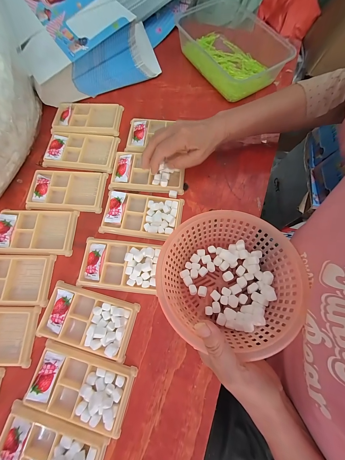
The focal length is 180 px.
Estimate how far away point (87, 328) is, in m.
0.258
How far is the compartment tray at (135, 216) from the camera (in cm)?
31.5
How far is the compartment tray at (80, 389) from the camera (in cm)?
24.4
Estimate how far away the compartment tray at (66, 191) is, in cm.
33.4
